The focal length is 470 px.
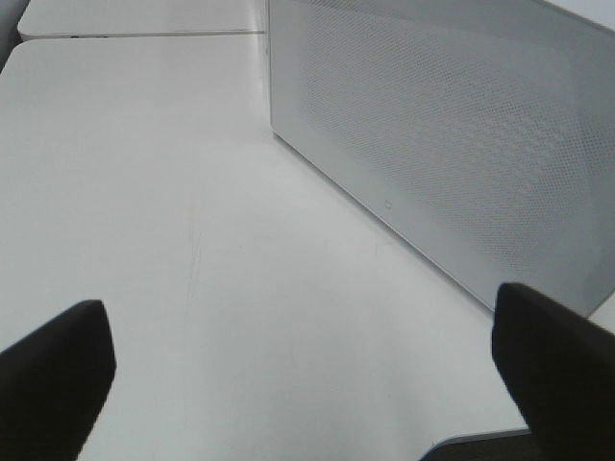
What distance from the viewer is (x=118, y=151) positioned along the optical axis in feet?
1.747

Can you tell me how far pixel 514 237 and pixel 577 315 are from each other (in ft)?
0.883

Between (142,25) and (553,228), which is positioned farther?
(142,25)

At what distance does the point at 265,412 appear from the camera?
0.352 m

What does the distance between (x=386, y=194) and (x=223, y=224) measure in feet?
0.530

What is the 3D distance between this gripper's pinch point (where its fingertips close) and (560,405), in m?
0.057

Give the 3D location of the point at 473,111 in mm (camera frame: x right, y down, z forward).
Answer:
(114, -67, 324)

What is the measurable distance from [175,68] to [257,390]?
17.77 inches

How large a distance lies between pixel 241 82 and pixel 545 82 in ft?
1.391

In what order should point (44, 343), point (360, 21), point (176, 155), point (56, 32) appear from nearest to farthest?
point (44, 343) < point (360, 21) < point (176, 155) < point (56, 32)

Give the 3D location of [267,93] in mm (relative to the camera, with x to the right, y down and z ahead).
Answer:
(-49, -149, 610)

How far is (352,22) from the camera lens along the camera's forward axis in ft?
1.218

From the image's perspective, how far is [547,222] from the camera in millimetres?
320

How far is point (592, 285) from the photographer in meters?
0.317

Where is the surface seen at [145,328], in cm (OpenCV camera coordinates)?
(-13.2, 9.8, 39.3)

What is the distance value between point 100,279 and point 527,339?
1.291ft

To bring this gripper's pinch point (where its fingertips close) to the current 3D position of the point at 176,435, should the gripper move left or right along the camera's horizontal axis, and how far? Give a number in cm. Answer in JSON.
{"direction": "left", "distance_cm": 9.2}

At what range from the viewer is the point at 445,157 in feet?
1.192

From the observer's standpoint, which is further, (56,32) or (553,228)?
(56,32)

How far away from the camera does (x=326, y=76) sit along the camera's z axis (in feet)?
1.400

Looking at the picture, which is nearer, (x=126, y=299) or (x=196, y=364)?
(x=196, y=364)

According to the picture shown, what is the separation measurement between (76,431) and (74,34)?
719 mm

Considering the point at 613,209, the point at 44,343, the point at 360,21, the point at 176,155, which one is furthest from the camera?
the point at 176,155

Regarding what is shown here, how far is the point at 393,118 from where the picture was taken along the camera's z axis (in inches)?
15.20

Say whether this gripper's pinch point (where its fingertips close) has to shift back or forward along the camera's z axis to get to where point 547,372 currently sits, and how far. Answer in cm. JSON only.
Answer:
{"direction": "back", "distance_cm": 2.1}

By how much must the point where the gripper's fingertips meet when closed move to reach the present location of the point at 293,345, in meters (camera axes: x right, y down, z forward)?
(-0.010, 0.079, 0.266)

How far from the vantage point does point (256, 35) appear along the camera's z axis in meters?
0.703
